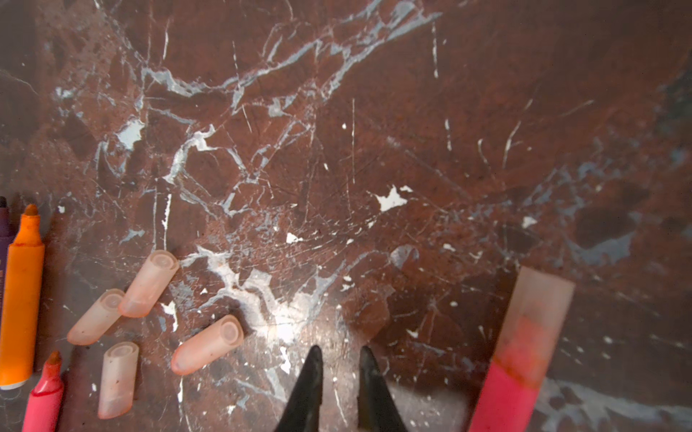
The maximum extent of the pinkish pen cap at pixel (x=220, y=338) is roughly 4.3 centimetres.
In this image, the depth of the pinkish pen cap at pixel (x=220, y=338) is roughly 11.9 centimetres.
